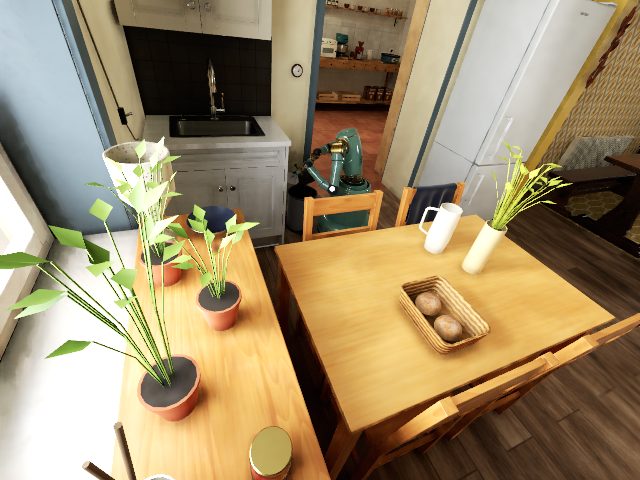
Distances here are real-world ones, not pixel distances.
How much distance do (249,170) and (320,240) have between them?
818mm

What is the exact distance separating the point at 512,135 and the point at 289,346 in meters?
2.372

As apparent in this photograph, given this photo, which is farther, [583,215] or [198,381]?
[583,215]

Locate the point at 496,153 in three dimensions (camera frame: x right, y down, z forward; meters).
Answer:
(1.471, -0.721, 2.416)

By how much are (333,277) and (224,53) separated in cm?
158.3

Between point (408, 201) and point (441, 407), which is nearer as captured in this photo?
point (441, 407)

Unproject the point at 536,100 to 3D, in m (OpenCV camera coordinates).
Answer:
(1.651, -1.064, 2.212)

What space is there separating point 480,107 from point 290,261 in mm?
2164

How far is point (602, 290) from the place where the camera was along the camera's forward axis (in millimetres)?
2418

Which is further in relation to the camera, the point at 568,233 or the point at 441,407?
the point at 568,233

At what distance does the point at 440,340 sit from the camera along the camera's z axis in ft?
2.850

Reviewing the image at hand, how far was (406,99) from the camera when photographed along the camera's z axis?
291.2 cm

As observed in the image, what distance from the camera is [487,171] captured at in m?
2.518

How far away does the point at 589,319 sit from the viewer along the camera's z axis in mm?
1116

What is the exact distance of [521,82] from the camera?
2.049m

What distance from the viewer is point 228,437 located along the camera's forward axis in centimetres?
56.2

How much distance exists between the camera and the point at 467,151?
8.222ft

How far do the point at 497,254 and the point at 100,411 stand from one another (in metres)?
1.542

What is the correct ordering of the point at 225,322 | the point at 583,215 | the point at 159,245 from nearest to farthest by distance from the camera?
the point at 225,322, the point at 159,245, the point at 583,215

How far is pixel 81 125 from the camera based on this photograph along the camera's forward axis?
831 millimetres

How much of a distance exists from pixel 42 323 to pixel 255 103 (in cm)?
174.9

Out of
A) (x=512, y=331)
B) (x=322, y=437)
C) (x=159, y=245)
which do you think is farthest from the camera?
(x=322, y=437)

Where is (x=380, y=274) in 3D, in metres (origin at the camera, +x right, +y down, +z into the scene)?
(0.245, 0.140, 1.175)
